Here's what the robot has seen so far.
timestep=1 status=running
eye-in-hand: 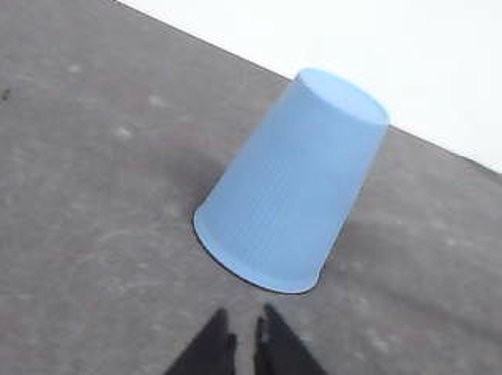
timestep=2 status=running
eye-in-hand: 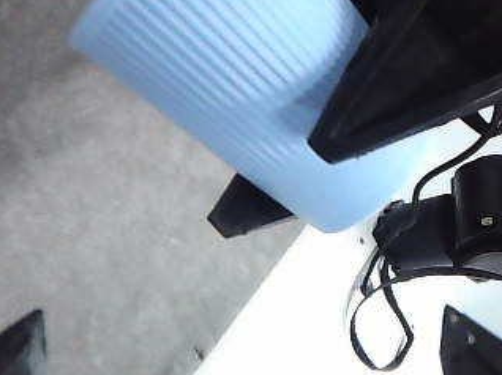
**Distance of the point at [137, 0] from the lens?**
Approx. 17.2cm

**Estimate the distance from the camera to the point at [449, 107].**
Approx. 19.7cm

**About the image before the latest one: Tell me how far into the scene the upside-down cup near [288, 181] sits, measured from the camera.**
Approx. 38.3cm

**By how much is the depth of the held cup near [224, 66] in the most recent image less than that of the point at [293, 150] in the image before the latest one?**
19.1cm

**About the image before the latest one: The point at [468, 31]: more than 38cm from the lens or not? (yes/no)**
Yes

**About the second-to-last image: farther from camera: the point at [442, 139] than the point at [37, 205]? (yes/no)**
Yes

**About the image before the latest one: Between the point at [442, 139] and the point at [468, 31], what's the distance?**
Approx. 12.3cm

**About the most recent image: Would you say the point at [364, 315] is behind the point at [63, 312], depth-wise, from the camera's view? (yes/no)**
Yes

